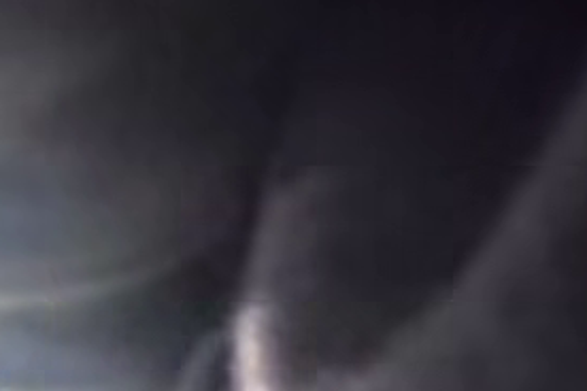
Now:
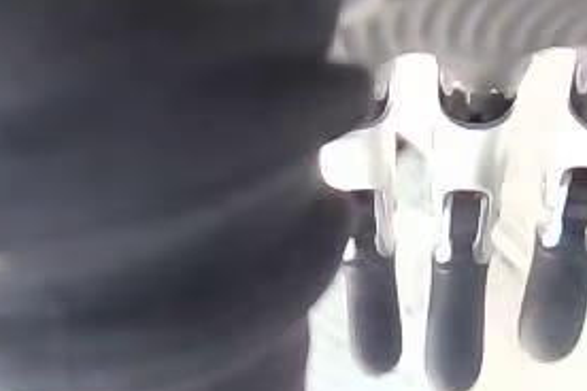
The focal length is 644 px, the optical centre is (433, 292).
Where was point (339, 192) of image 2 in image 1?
moved
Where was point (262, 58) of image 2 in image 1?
on the gripper
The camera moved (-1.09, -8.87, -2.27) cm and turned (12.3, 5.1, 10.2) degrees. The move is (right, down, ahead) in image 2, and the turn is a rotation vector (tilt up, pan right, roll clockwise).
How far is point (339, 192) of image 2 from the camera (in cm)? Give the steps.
Same point in image 1: it moved, so can't triangulate
Depth by eye ≈ 8.7 cm
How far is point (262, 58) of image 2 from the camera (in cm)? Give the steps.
Same point in image 1: it moves with the camera, so can't triangulate
Depth by eye ≈ 5.7 cm
